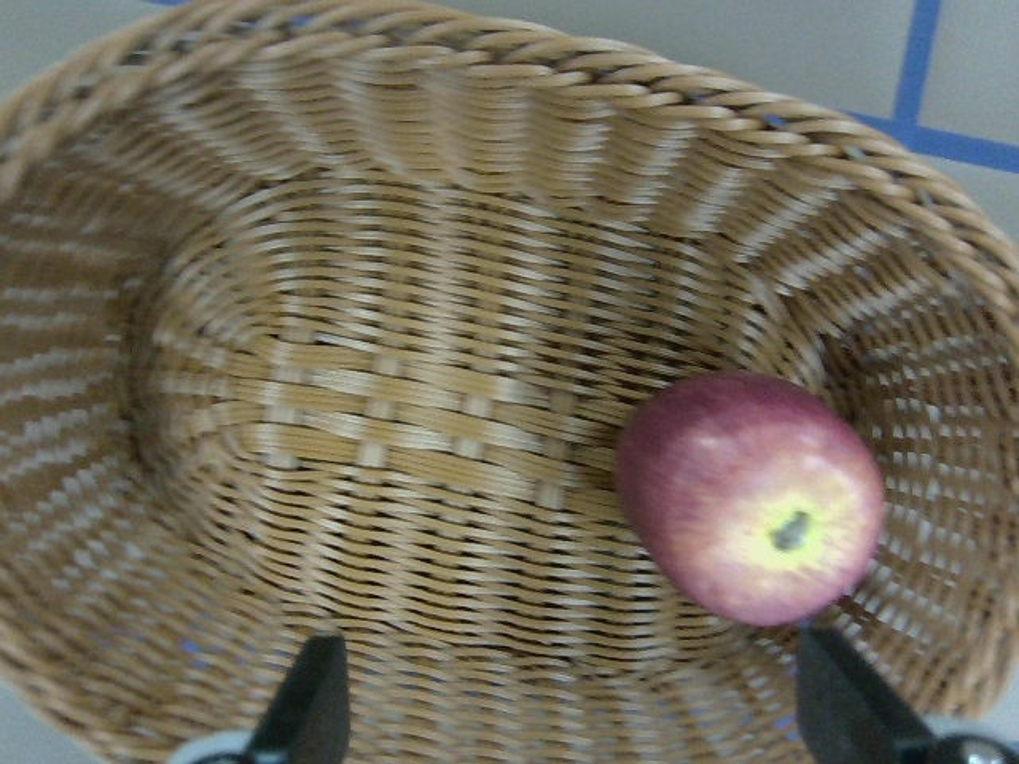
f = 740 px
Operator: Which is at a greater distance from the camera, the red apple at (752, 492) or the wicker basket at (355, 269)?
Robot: the wicker basket
